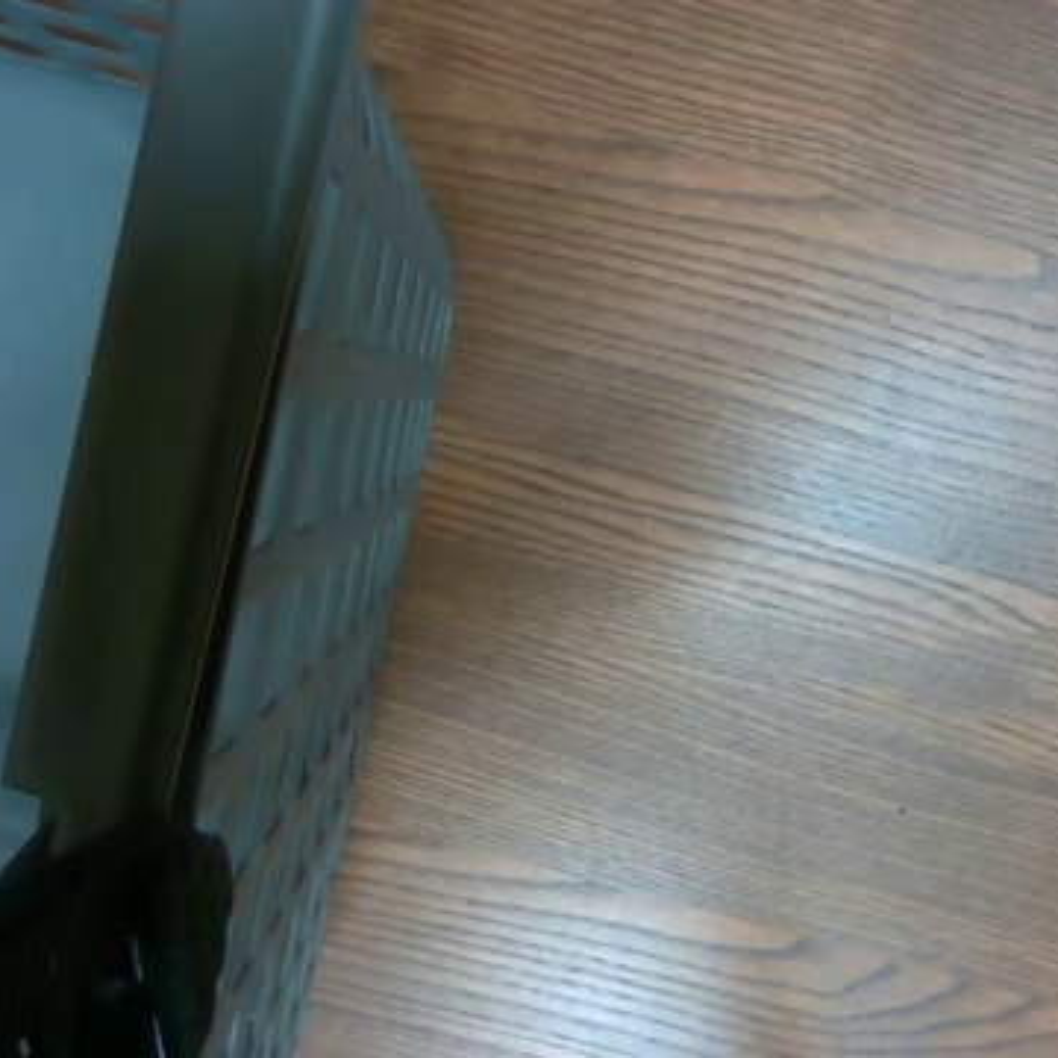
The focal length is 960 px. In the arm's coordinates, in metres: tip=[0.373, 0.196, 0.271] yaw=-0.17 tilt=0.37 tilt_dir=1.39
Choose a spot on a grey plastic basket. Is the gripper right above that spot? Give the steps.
Grey plastic basket: at (83, 283)
Where the gripper would land: (652, 555)
Error right in the image ≈ -0.212 m
Error up in the image ≈ 0.101 m
Image right, in the arm's axes = (cos(yaw), sin(yaw)) = (cos(-0.17), sin(-0.17)) = (0.986, -0.169)
Image up, in the arm's axes = (-sin(yaw), cos(yaw)) = (0.169, 0.986)
Move = error right × image right + error up × image up = -0.212 × (0.986, -0.169) + 0.101 × (0.169, 0.986) = (-0.192, 0.135) m
New position = tip + move = (0.373, 0.196) + (-0.192, 0.135) = (0.181, 0.331) m
Distance to move = √((-0.192)² + 0.135²) = 0.235 m
Lined up (within 0.02 m)? 0.235 ≥ 0.02, so no
